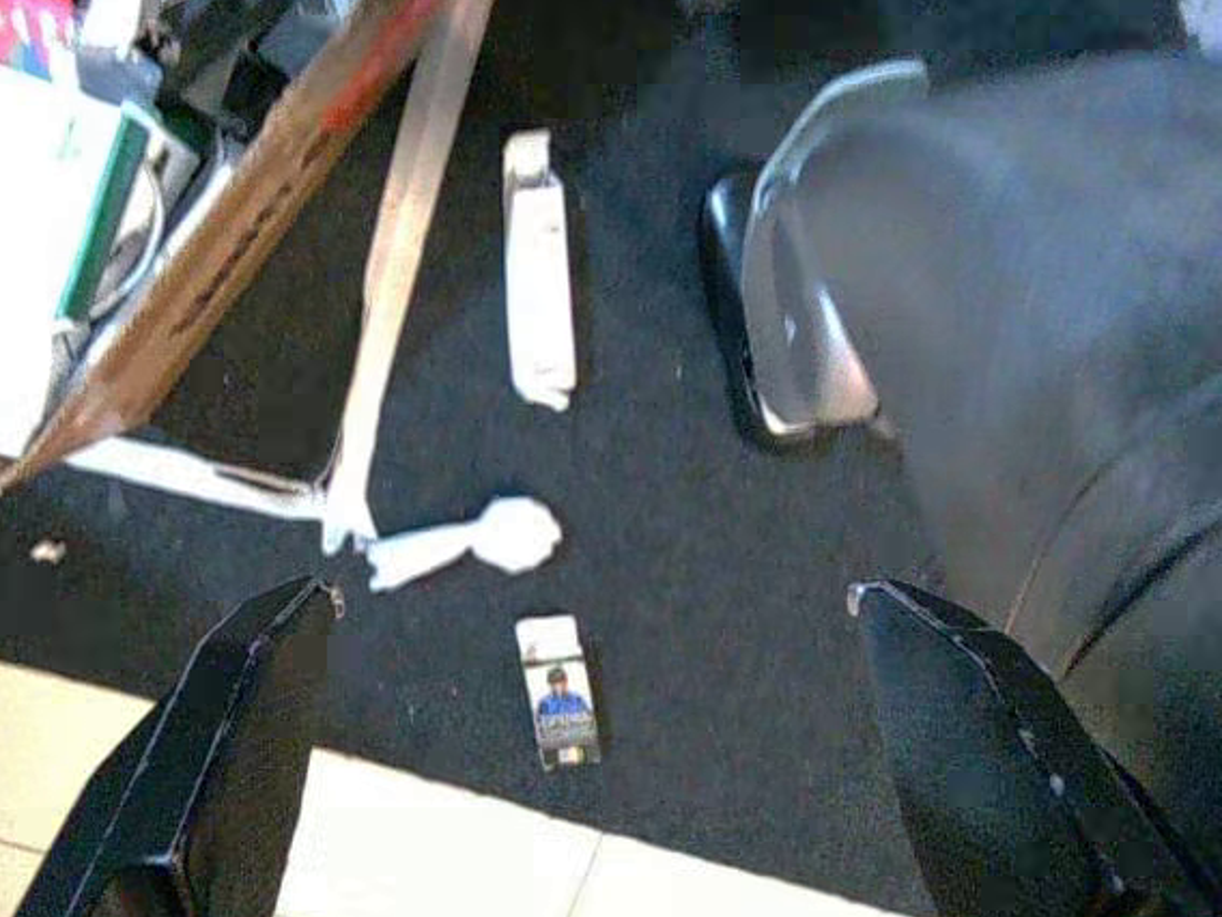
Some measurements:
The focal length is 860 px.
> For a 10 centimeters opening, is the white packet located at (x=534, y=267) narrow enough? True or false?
true
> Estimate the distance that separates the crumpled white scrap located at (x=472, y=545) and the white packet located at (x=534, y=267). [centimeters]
20.0 centimeters
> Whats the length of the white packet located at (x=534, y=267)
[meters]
0.177 meters
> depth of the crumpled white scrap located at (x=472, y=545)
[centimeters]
62.2 centimeters
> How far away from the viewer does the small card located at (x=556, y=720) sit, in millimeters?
660 millimeters
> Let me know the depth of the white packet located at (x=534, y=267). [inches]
22.0 inches
